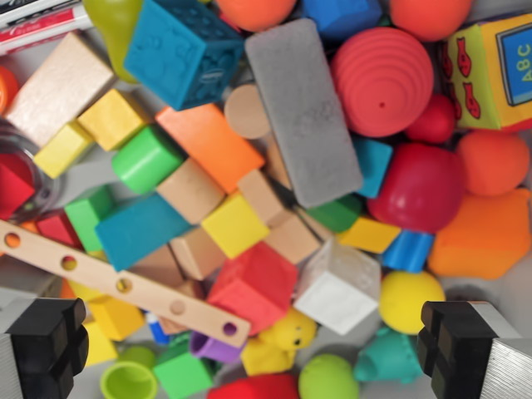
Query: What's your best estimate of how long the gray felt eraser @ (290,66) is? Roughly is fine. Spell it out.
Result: Thirteen centimetres.
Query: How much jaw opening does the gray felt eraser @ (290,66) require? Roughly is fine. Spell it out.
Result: Five centimetres.
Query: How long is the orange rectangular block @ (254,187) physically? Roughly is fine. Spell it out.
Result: Five centimetres.
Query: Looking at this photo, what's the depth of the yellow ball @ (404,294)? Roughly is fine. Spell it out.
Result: Thirty-eight centimetres.
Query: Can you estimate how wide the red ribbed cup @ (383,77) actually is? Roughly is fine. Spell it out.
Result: Seven centimetres.
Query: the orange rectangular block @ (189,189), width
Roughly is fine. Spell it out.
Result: Four centimetres.
